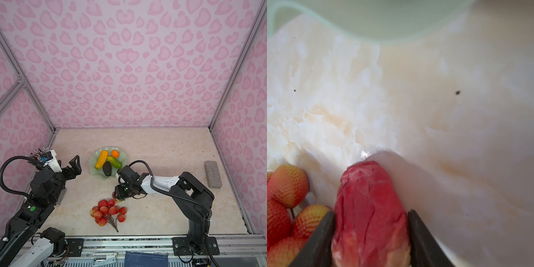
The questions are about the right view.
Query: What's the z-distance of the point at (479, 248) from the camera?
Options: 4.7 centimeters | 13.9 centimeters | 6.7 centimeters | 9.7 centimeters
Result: 9.7 centimeters
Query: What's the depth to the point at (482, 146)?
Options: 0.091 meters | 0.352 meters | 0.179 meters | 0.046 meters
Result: 0.091 meters
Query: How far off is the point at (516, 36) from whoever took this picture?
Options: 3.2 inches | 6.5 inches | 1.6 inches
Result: 3.2 inches
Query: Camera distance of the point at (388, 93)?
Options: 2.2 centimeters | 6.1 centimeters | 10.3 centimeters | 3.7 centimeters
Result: 10.3 centimeters
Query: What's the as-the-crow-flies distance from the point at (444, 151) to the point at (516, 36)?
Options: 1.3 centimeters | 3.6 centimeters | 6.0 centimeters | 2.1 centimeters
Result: 6.0 centimeters
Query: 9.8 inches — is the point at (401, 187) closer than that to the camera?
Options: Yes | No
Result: Yes
